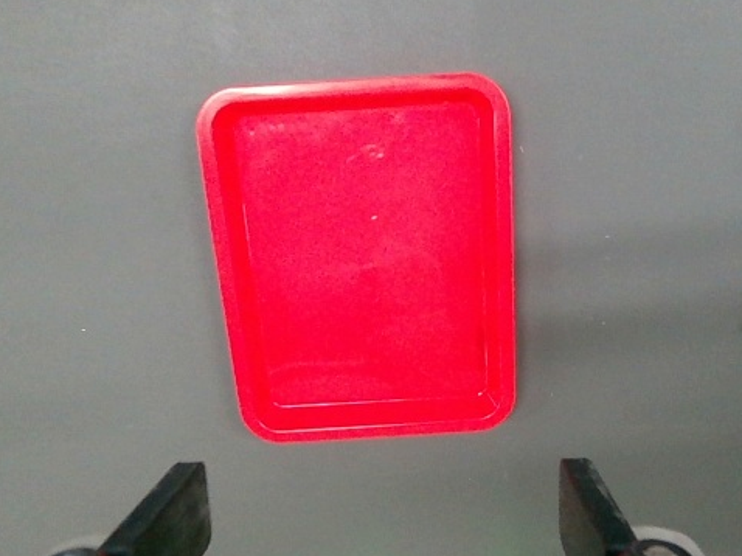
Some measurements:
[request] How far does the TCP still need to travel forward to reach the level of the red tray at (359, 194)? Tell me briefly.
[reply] That'd be 39.5cm.
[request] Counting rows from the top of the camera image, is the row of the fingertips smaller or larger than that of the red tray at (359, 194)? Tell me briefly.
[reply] The row number is larger for the fingertips.
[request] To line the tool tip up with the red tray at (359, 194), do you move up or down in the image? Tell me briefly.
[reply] Move up in the image.
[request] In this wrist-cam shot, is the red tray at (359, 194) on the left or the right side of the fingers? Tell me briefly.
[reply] Left for the red tray at (359, 194).
